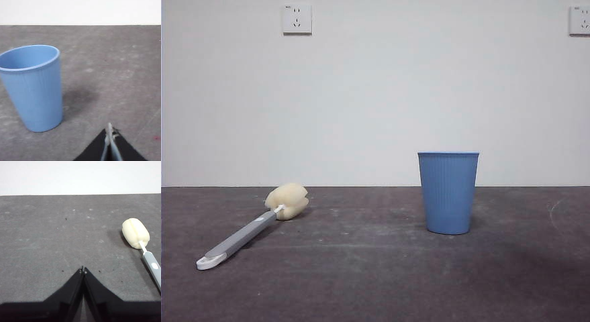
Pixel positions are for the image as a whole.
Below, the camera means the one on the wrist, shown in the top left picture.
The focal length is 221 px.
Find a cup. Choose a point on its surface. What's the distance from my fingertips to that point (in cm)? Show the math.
Where the fingertips would meet: pixel (109, 134), depth ~ 13.4 cm
Cup: pixel (33, 86), depth ~ 26.0 cm
Forward = object depth - fingertip depth = 26.0 - 13.4 = 12.6 cm
Right of the fingertips ~ -8.9 cm
Down from the fingertips ~ -3.2 cm
Total distance = sqrt(forward**2 + right**2 + down**2) = sqrt(12.6**2 + (-8.9)**2 + (-3.2)**2) = 15.8 cm
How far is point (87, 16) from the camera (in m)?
0.746
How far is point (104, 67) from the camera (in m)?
0.491
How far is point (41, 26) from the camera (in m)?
0.793
